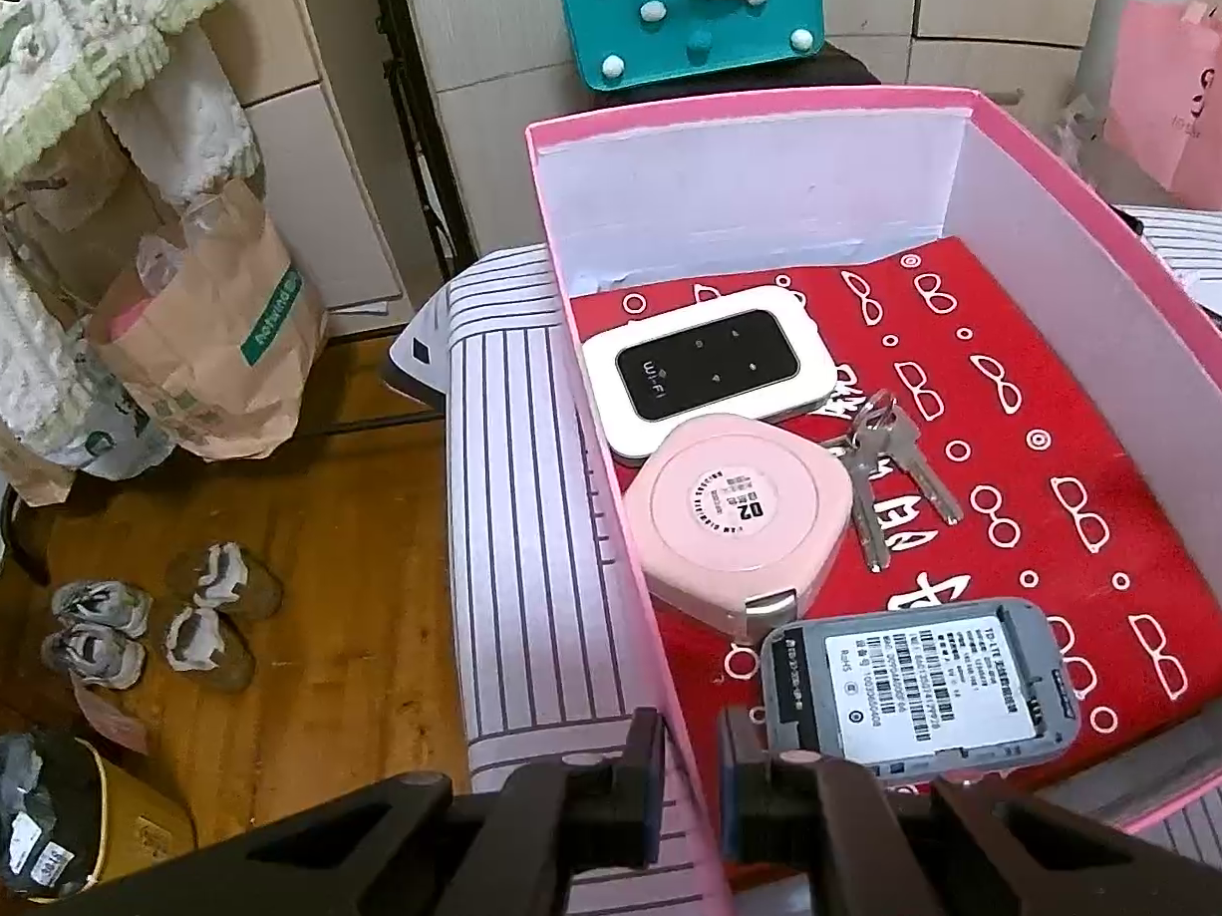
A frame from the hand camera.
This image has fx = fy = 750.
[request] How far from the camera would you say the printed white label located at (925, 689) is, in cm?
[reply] 22.2 cm.
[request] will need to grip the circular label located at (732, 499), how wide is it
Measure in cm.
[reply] 2.9 cm.
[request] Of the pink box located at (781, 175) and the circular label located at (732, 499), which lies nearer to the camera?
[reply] The circular label.
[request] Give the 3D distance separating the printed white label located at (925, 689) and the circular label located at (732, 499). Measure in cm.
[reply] 9.0 cm.
